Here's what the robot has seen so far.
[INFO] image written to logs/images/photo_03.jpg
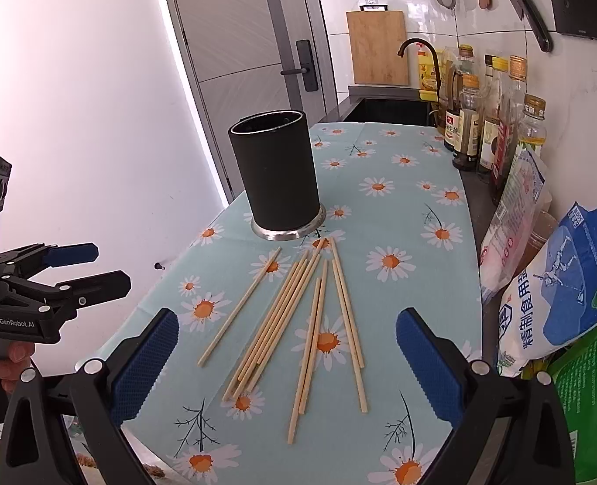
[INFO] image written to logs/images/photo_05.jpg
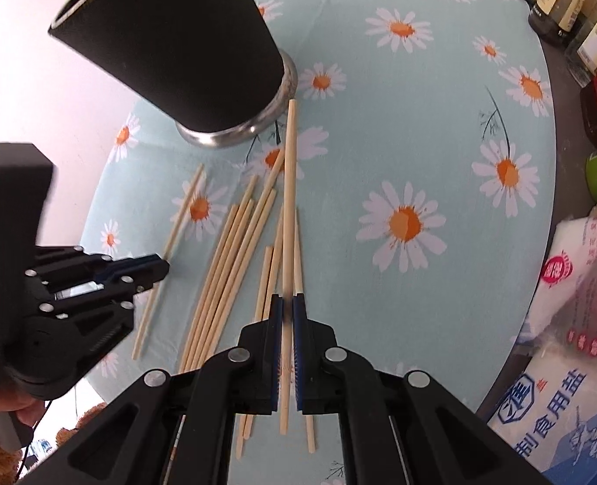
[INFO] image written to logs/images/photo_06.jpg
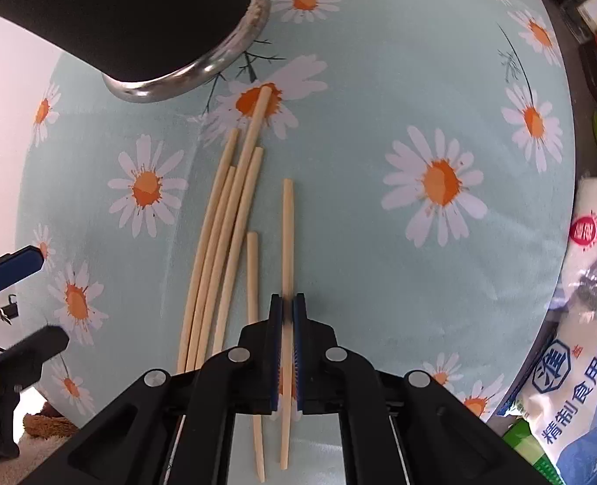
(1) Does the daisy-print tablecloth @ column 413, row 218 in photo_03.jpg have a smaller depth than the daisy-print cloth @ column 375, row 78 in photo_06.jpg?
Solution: No
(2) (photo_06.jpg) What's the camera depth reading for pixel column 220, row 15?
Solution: 9.1 centimetres
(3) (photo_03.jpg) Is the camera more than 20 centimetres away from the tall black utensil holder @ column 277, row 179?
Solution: Yes
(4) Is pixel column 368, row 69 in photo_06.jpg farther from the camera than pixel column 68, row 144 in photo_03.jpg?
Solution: No
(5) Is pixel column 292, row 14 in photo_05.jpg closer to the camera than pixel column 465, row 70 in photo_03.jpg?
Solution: Yes
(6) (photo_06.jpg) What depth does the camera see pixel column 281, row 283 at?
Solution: 13.1 centimetres
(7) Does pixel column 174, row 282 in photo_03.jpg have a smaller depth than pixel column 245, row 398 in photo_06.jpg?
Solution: No
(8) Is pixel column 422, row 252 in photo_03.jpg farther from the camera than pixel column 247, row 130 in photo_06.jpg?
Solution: Yes
